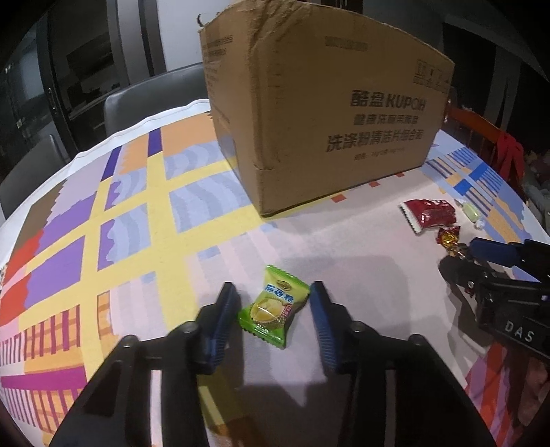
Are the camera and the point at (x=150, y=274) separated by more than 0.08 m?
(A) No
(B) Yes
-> B
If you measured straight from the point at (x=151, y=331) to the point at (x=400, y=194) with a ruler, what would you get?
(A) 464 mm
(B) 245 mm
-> B
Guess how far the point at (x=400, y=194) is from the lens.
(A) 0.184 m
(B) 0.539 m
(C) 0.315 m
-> A
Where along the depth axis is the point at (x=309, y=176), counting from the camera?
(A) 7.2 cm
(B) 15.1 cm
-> B
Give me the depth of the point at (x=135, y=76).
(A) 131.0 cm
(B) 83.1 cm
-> B
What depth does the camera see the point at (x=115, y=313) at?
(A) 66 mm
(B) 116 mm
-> B
